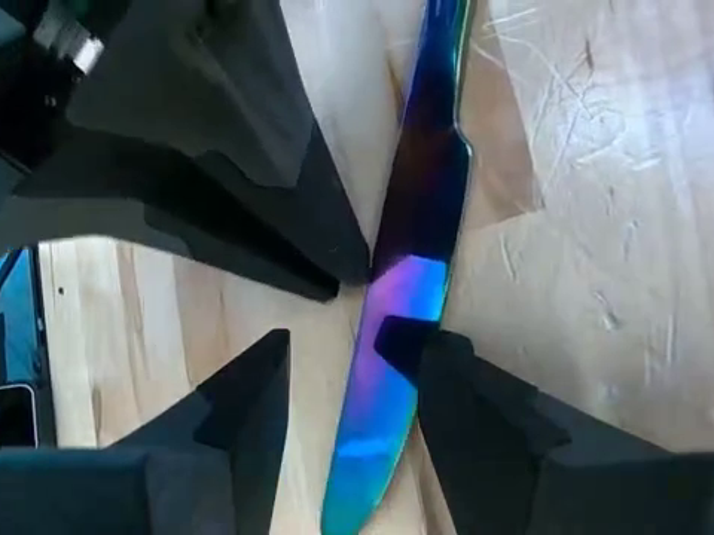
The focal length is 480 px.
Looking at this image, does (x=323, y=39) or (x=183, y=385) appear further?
(x=183, y=385)

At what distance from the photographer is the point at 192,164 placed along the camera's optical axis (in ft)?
0.292

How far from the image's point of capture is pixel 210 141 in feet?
0.268

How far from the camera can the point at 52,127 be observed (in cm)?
7.7

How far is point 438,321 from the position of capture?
10.3 centimetres

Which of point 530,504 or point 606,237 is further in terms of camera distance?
point 606,237

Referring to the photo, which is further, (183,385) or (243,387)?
(183,385)

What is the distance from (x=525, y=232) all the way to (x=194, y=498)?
0.075 meters

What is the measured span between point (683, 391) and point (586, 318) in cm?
1.8

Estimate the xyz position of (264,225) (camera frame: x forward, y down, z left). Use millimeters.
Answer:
(96, -9, 19)

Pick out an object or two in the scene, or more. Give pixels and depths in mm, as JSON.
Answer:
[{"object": "knife", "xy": [406, 223], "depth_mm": 107}]

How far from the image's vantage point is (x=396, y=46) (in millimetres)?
109

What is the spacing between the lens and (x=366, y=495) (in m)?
0.111

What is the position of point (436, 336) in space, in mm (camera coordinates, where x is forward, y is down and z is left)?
(101, 14, -16)

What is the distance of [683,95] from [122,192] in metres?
0.095

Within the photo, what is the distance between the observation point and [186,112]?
0.077 metres

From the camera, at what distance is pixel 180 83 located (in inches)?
2.94
